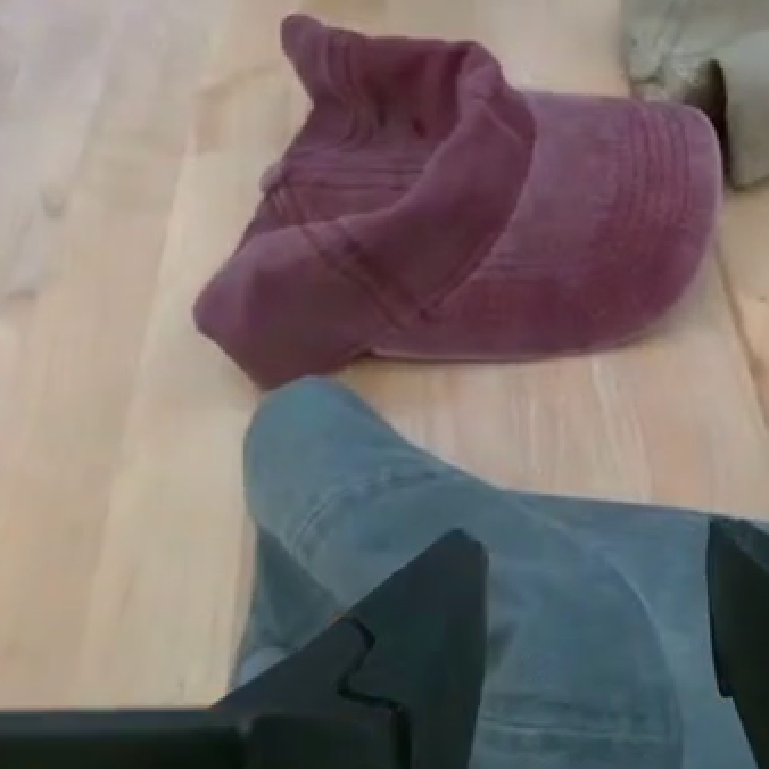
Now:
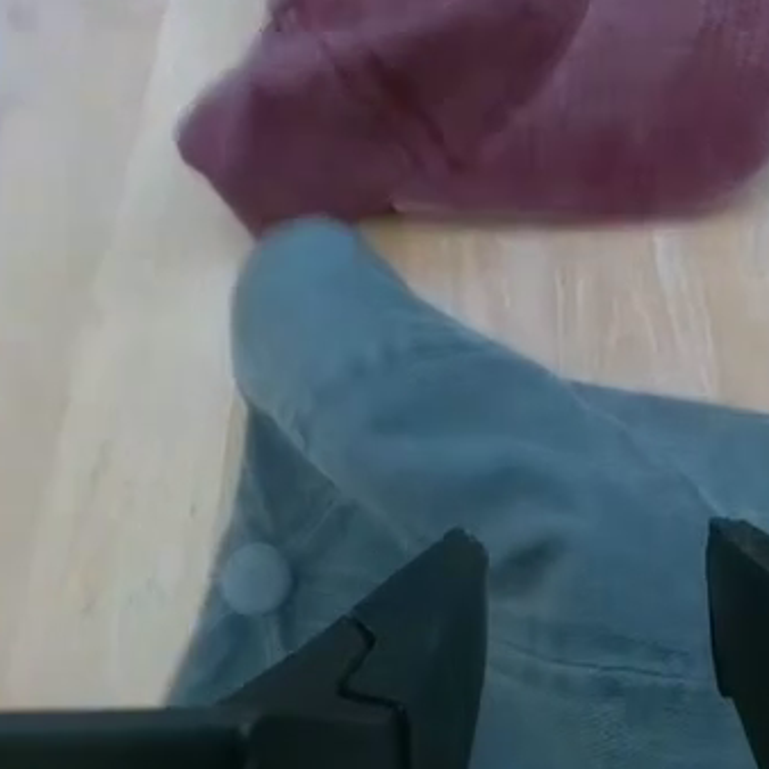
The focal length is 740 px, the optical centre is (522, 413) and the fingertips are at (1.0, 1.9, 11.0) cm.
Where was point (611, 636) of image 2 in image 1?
[551, 702]
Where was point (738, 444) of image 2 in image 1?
[661, 539]
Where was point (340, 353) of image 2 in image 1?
[333, 485]
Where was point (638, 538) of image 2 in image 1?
[574, 622]
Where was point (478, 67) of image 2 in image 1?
[436, 240]
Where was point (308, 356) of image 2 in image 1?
[307, 489]
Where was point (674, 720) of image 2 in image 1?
[604, 767]
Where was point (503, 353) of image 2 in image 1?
[466, 479]
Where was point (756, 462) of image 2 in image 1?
[675, 554]
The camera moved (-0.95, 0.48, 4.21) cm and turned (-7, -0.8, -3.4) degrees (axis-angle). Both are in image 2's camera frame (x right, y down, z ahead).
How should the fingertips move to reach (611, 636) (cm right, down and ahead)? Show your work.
In image 1: (551, 702)
Lens distortion: small
Without the rotation = (551, 702) rotated by (7, 0.8, 3.4) degrees = (546, 604)
Disparity in x = 546 - 611 = -65 px
Pixels from centre = 546 - 522 = 24 px
Depth = (focal length * move right - pixels from centre * move ahead) / disparity = (740 * (-0.95) - 24 * 4.21) / (-65) = (-703 - 101.04) / (-65) = -804.04 / (-65) = 12.4 cm
Right of the camera = (x - centre x) * depth / focal length = (611 - 522) * 12.4 / 740 = 1.5 cm
Down from the camera = (y - centre y) * depth / focal length = (636 - 413) * 12.4 / 740 = 3.7 cm
From the fingertips = (right, down, depth) - fingertips = (1.5, 3.7, 12.4) - (1.0, 1.9, 11.0) = (0.5, 1.8, 1.4) cm
Would the fingertips close on that exact spot? no
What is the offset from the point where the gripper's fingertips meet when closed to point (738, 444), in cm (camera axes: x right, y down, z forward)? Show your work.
In image 1: (661, 539)
Lens distortion: small
Without the rotation = (661, 539) rotated by (7, 0.8, 3.4) degrees = (665, 456)
Disparity in x = 665 - 738 = -73 px
Pixels from centre = 665 - 522 = 143 px
Depth = (focal length * move right - pixels from centre * move ahead) / disparity = (740 * (-0.95) - 143 * 4.21) / (-73) = (-703 - 602.03) / (-73) = -1305.03 / (-73) = 17.9 cm
Right of the camera = (x - centre x) * depth / focal length = (738 - 522) * 17.9 / 740 = 5.2 cm
Down from the camera = (y - centre y) * depth / focal length = (444 - 413) * 17.9 / 740 = 0.7 cm
From the fingertips = (right, down, depth) - fingertips = (5.2, 0.7, 17.9) - (1.0, 1.9, 11.0) = (4.2, -1.2, 6.9) cm
Would the fingertips close on that exact spot? no
